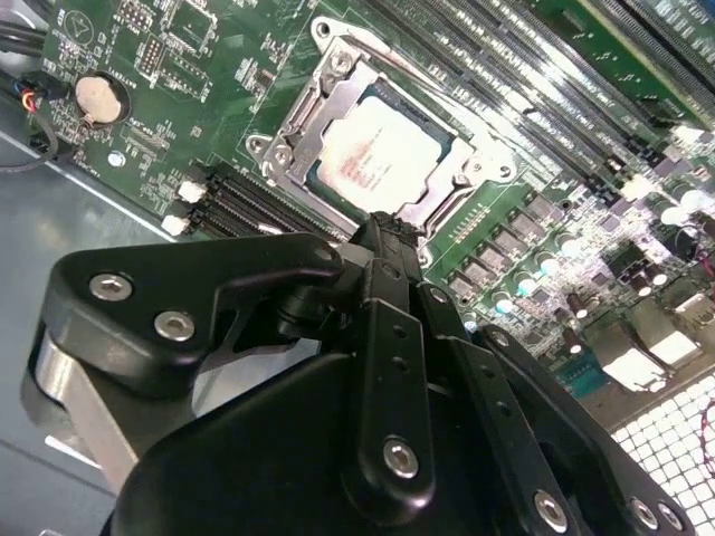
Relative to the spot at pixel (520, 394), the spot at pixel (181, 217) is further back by 9.8 centimeters.
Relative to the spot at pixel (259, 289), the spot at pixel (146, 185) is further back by 12.0 centimeters.
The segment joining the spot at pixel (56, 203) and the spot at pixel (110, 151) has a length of 3.5 centimeters.
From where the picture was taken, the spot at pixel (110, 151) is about 20.7 centimeters away.
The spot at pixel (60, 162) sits 20.7 centimeters from the camera.
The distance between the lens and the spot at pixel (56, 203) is 20.7 centimeters.
